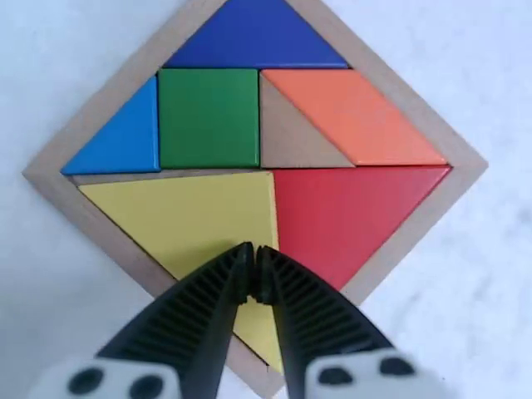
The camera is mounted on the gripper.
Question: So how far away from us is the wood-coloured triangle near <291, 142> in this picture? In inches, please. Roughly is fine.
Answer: 5 inches

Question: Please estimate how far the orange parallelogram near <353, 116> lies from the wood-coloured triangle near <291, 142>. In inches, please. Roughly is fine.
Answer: 1 inch

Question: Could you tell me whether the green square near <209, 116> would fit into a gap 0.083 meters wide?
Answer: Yes

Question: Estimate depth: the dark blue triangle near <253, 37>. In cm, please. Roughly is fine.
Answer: 14 centimeters

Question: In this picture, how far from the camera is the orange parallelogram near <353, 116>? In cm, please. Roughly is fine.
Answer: 14 centimeters

